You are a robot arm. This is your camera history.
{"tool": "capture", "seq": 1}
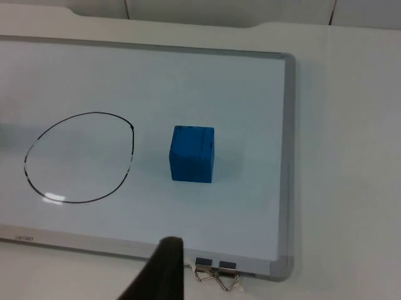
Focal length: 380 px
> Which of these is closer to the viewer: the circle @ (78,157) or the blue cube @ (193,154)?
the blue cube
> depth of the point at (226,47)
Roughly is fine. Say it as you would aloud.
twenty-six inches
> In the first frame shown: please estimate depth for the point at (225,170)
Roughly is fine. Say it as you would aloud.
nineteen inches
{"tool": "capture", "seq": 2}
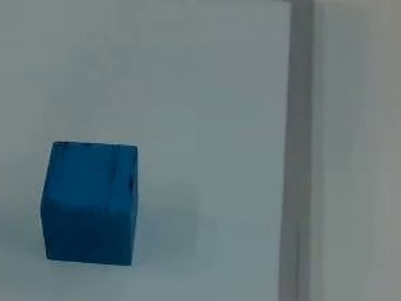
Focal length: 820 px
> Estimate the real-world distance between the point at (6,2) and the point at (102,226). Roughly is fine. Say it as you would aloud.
eleven inches
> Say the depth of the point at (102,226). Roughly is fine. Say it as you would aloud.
seventeen inches
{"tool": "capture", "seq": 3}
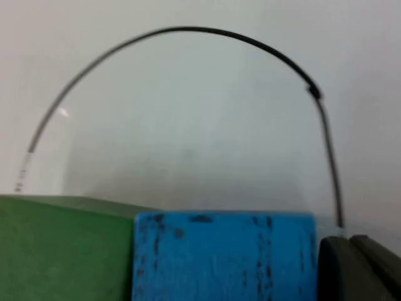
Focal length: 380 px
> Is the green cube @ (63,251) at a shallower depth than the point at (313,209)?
yes
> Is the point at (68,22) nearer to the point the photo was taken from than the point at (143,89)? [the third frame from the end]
no
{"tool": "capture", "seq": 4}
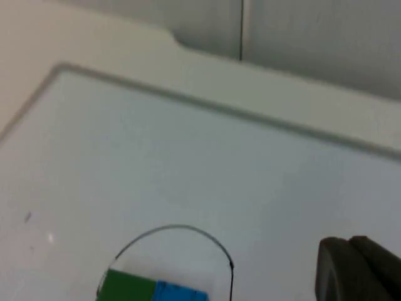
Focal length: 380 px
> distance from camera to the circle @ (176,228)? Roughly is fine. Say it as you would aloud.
eighteen inches
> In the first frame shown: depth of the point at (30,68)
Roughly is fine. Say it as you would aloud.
twenty-five inches
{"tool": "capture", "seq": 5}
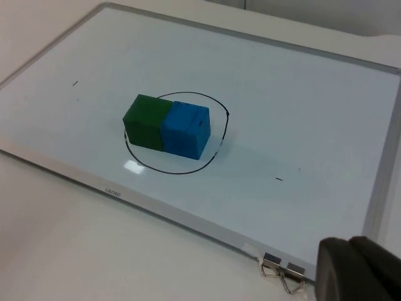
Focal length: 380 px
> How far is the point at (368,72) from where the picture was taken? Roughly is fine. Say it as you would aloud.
twenty-three inches
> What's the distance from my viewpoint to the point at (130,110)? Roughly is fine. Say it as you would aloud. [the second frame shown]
twenty-two inches
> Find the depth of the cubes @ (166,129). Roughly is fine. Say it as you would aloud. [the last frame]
eighteen inches
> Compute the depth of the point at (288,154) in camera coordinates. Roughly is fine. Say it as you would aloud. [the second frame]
twenty-one inches
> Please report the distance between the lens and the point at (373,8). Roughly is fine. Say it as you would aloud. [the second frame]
twenty-six inches
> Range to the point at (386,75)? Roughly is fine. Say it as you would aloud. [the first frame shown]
twenty-four inches
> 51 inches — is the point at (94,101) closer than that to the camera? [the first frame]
yes
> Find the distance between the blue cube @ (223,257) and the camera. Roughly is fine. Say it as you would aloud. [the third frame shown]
four inches
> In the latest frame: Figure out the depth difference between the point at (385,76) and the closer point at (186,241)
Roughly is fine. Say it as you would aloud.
six inches
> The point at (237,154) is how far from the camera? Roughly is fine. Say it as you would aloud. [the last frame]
nineteen inches
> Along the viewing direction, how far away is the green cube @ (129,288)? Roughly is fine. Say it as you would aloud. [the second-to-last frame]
fourteen inches
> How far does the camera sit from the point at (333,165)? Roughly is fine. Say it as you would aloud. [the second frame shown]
twenty-one inches
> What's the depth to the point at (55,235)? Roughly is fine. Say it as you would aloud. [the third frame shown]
five inches
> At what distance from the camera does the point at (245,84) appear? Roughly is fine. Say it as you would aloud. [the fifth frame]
twenty-three inches
